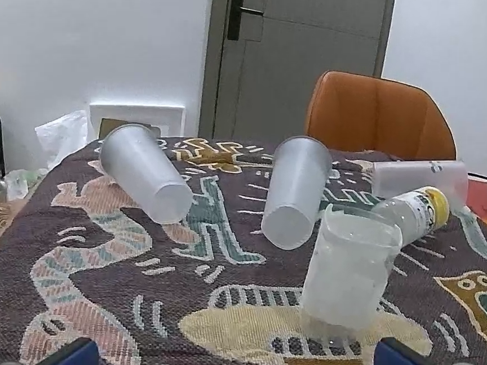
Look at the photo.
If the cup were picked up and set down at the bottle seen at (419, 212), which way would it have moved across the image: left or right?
Right
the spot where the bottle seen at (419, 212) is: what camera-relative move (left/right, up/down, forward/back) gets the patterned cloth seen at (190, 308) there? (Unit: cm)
Right by 26.0 centimetres, up by 9.3 centimetres and forward by 11.8 centimetres
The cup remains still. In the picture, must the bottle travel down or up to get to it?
Up
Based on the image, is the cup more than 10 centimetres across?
No
